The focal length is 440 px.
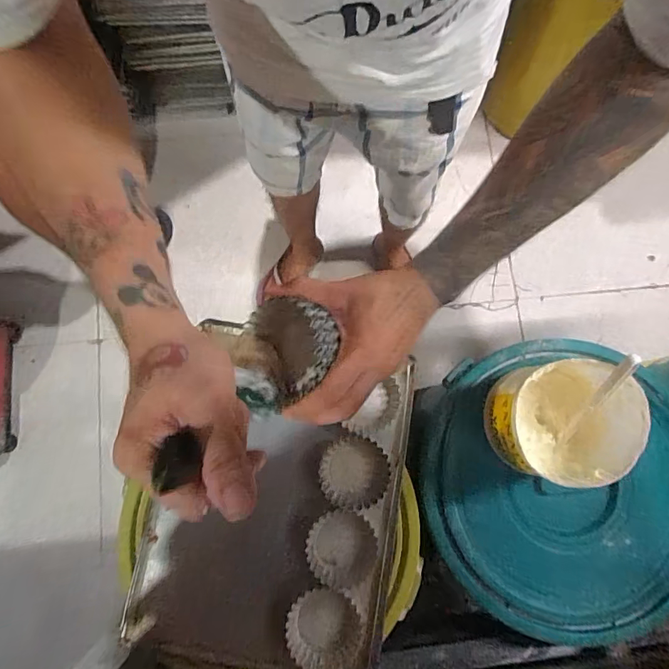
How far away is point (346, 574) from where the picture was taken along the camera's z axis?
0.593 metres

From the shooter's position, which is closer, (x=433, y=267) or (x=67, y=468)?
(x=433, y=267)

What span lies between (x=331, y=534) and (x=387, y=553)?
0.084 metres

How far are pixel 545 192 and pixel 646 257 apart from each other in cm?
125.1

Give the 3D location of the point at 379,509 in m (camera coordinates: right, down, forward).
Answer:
(0.062, 0.241, 0.604)

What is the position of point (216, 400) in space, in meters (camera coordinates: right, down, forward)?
(-0.064, 0.036, 0.238)

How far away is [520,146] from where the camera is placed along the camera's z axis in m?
0.333

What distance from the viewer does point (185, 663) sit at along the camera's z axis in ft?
1.885

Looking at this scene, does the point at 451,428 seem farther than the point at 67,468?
No

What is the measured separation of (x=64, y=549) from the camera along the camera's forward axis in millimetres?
1056

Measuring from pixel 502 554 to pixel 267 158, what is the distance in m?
0.716

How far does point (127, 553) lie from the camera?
625mm

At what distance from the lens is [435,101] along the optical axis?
1.940ft

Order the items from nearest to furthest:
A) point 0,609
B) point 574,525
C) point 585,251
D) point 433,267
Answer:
point 433,267, point 574,525, point 0,609, point 585,251

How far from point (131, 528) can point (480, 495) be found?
515 mm

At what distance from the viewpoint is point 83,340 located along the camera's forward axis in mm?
1209

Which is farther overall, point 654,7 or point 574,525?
point 574,525

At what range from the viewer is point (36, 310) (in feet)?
3.954

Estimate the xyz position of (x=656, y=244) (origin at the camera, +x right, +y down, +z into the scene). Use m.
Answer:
(0.971, -0.271, 1.322)

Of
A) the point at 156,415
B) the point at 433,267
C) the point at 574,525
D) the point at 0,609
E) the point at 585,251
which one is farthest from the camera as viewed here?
the point at 585,251

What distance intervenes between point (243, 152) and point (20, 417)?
3.118 feet

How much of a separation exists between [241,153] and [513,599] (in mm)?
1261

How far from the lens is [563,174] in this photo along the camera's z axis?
0.315m
